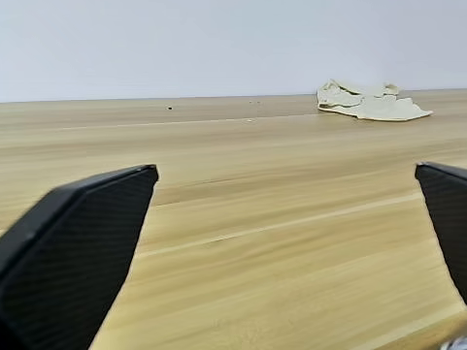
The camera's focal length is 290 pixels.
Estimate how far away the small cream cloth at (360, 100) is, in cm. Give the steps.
Real span ~ 21.5 cm
Opposite edges: (317, 97), (417, 105)
Span in the image = sqrt((417 - 317)**2 + (105 - 97)**2) = 100 px
Distance = focal length * real span / span in the image = 290 * 21.5 / 100 = 62.4 cm
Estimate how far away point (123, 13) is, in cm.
50.9
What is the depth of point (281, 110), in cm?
57.5
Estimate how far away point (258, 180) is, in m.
0.32
